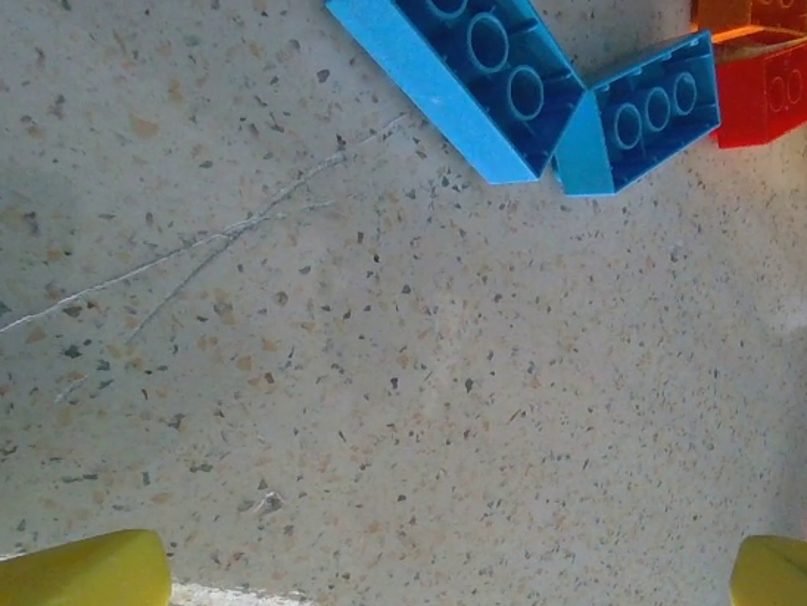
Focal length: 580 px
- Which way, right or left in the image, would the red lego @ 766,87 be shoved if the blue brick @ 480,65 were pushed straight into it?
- right
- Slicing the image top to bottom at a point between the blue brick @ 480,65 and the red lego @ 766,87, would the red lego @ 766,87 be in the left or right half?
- right
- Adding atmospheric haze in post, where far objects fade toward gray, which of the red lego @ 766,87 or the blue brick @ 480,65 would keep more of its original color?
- the blue brick
